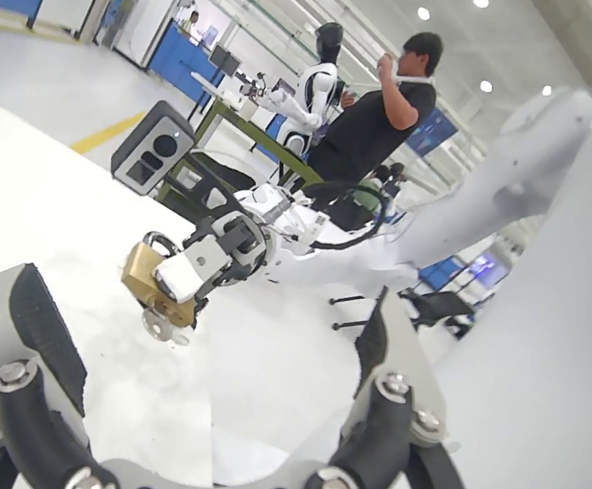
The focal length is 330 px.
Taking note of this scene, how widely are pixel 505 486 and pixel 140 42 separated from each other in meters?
6.300

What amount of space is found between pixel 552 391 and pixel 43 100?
9.821 ft

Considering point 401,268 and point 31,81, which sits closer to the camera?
point 401,268

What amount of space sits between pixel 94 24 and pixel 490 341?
19.116 feet

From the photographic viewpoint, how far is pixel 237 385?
1387 mm

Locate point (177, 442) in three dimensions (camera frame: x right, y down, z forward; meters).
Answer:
(-0.112, 0.194, 0.288)

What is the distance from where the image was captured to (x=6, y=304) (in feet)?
0.235

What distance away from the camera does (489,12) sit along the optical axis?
4.138 meters

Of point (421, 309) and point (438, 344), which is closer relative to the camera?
point (421, 309)

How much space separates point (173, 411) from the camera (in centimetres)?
31.2

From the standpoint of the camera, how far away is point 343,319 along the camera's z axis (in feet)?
9.986

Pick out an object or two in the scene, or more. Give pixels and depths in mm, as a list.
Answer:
- small brass padlock (142, 267): 156 mm

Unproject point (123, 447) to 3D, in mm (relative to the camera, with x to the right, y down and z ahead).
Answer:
(-146, 177, 245)

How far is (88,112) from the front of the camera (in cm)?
259.2

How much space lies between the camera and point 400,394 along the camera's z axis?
87 millimetres

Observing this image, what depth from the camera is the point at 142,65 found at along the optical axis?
5190 millimetres

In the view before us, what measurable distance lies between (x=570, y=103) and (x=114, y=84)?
4588 mm

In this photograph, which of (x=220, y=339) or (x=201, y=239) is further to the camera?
(x=220, y=339)
